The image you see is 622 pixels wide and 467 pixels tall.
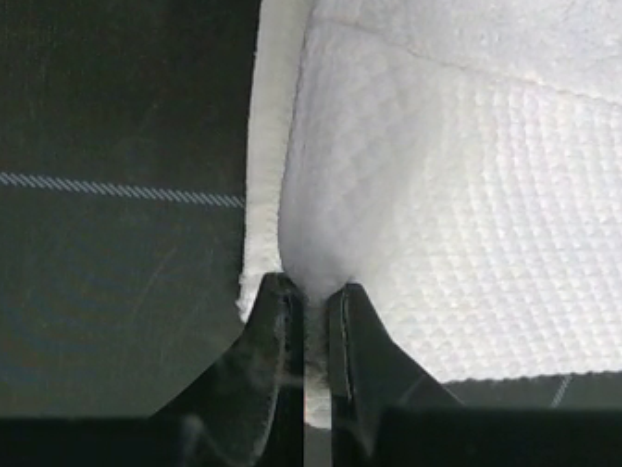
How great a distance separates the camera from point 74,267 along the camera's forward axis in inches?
7.50

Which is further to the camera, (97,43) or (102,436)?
(97,43)

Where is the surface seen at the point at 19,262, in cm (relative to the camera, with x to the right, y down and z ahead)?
(-7.4, 0.7, 18.7)

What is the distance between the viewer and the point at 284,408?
8.4 cm

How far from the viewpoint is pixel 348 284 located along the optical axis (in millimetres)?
139

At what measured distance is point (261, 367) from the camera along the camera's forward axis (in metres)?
0.10

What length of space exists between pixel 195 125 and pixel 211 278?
0.04 m

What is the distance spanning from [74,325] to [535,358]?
0.413 ft

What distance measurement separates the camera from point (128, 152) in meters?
0.18

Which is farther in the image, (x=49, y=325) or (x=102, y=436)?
(x=49, y=325)

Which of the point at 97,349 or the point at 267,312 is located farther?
the point at 97,349

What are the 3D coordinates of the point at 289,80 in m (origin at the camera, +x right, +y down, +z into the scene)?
(-0.005, -0.036, 0.169)

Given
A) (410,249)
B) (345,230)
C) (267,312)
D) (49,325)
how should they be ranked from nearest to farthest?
(267,312) → (345,230) → (410,249) → (49,325)

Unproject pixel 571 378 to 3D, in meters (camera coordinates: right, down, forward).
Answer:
(0.089, 0.050, 0.248)

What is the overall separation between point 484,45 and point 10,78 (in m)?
0.11

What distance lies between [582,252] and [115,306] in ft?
0.41

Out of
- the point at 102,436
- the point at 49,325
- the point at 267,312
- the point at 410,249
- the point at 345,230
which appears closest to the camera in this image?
the point at 102,436

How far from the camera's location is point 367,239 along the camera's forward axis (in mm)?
161

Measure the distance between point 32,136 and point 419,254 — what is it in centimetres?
9.5

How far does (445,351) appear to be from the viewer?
0.19m

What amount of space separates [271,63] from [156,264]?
6.3 centimetres

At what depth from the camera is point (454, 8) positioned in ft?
0.51

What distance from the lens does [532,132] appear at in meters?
0.17
